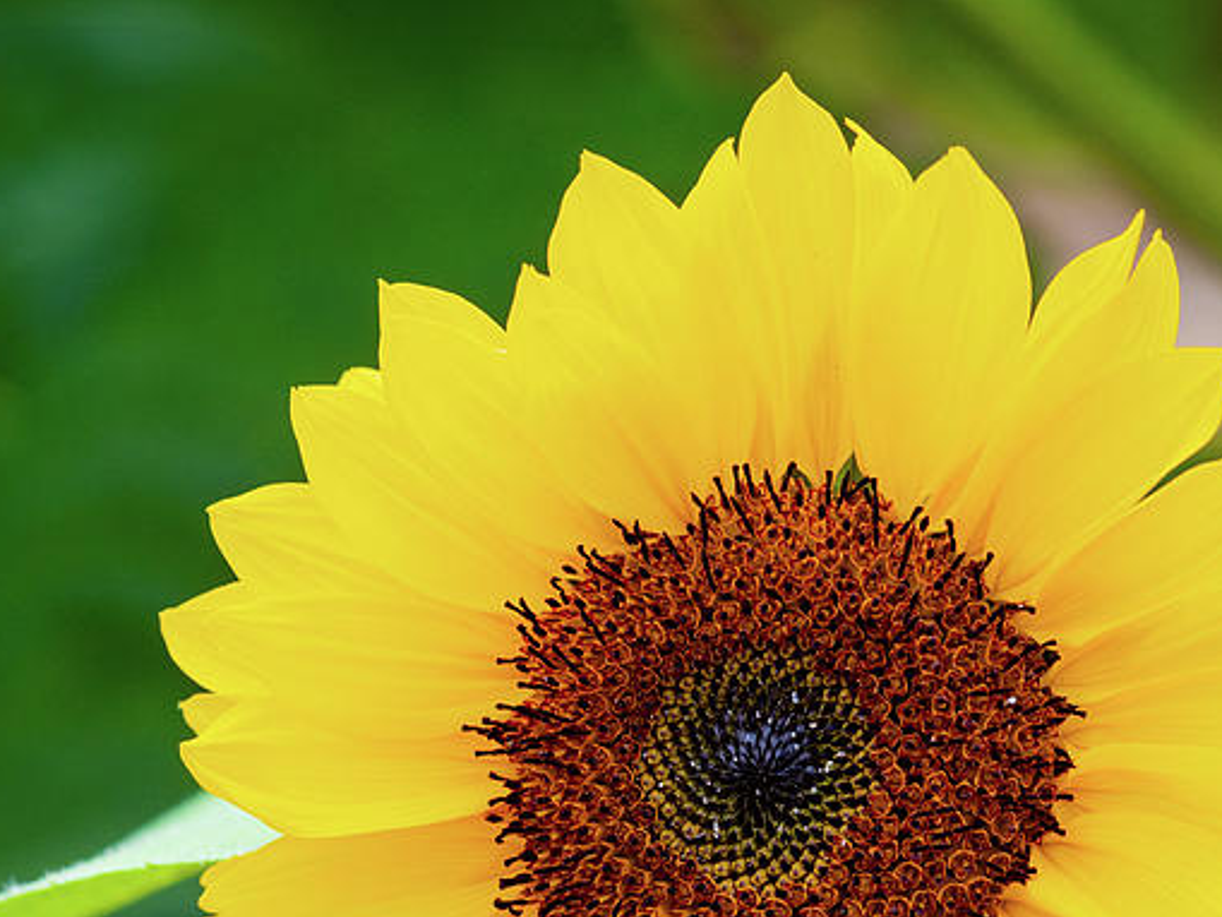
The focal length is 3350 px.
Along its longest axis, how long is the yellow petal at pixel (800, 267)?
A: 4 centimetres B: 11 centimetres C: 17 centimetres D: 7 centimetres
A: 4 centimetres
